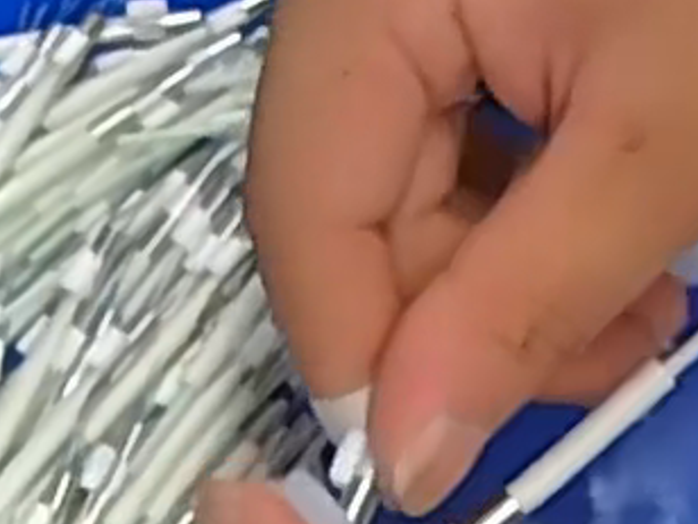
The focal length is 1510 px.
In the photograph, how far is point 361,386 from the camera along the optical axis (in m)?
0.218

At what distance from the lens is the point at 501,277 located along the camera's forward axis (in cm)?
20.8

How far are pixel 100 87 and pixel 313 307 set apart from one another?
0.331 ft

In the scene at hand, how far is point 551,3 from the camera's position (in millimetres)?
204

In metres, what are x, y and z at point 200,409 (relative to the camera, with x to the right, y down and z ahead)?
(-0.027, 0.027, 0.274)

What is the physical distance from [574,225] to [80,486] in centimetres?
11.3

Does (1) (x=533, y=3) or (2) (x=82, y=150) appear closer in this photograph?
(1) (x=533, y=3)

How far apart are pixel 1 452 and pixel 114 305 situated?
34 millimetres

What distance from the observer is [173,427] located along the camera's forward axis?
272mm

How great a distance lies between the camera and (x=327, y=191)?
210mm

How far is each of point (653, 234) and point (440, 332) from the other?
0.032 meters

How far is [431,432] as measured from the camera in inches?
8.27

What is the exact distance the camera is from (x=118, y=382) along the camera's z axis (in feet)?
0.916

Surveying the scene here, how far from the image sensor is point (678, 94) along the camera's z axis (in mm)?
205

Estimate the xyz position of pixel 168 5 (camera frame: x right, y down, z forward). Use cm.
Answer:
(-3.7, -5.2, 30.7)

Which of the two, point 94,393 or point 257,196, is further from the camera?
point 94,393

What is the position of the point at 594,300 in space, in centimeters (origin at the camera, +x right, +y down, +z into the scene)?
(3.4, 0.5, 20.8)

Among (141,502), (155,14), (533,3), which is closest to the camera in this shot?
(533,3)

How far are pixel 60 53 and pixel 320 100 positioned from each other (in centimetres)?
10.3

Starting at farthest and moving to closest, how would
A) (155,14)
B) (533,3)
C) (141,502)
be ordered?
1. (155,14)
2. (141,502)
3. (533,3)

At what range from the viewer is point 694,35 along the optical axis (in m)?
0.204

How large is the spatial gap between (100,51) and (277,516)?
0.142 m

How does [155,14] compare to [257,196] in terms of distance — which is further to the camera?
[155,14]
